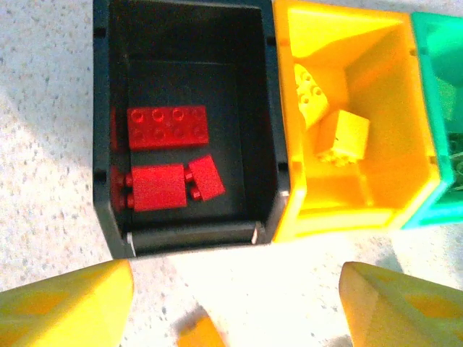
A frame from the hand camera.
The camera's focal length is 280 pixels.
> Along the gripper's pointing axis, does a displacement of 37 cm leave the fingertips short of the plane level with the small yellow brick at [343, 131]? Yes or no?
No.
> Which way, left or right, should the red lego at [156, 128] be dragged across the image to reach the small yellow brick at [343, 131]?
Right.
